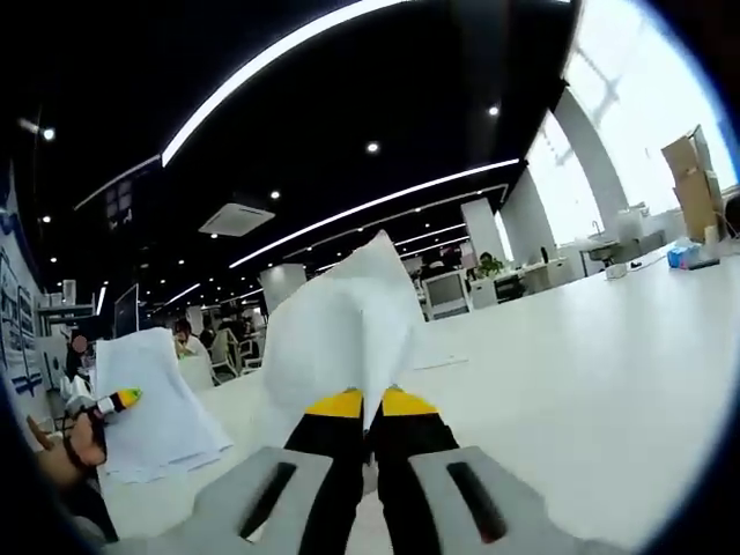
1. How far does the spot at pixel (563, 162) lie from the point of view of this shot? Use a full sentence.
The camera sees the spot at pixel (563, 162) at a depth of 7.6ft.
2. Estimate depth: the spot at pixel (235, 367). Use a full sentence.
The spot at pixel (235, 367) lies at roughly 8.2ft from the camera.
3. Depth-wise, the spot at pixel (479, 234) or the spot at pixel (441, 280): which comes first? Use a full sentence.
Out of the spot at pixel (479, 234) and the spot at pixel (441, 280), closest to the camera is the spot at pixel (441, 280).
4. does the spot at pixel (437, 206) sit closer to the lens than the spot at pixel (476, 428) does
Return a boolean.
false
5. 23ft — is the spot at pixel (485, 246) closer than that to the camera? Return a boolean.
true
